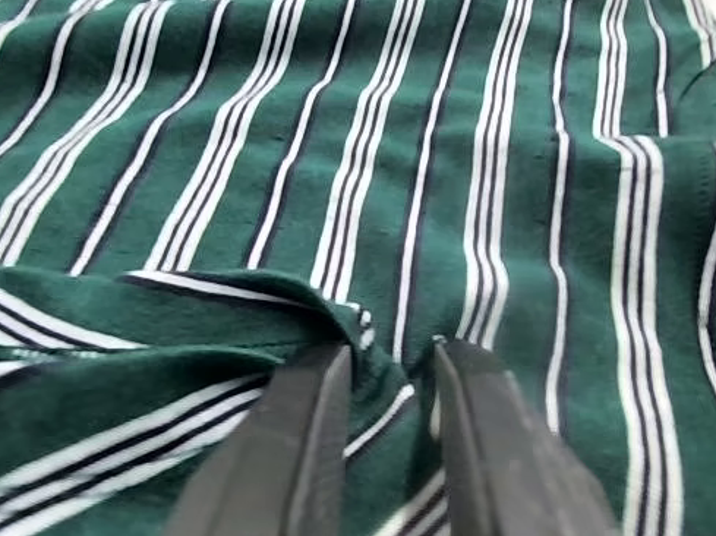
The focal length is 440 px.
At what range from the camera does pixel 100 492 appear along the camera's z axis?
7.5 centimetres

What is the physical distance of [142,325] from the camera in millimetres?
92

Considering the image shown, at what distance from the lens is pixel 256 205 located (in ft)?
0.39

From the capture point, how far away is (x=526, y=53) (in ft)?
0.50

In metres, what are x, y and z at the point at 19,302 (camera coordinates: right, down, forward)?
(-0.065, 0.007, 0.088)

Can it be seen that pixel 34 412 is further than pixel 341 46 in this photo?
No

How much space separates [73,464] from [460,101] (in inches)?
5.22

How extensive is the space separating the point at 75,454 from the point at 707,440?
114mm

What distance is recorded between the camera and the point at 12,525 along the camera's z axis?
7.0 cm

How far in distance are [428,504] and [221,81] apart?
13.6 cm

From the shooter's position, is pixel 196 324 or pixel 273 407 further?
pixel 196 324

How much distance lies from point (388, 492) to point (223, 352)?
42 millimetres

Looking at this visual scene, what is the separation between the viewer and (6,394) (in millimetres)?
74

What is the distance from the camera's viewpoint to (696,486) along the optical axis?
2.90 inches

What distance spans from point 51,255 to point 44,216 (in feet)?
0.05

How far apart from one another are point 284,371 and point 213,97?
10.4 centimetres

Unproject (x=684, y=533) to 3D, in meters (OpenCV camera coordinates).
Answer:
(0.055, 0.045, 0.070)

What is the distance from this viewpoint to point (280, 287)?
0.10 m

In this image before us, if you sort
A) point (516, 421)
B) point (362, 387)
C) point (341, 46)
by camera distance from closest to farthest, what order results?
point (516, 421) → point (362, 387) → point (341, 46)

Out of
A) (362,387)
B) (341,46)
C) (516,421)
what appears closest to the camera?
(516,421)

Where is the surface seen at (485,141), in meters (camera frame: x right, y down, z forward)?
(0.036, -0.036, 0.127)

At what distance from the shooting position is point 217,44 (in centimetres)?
15.0
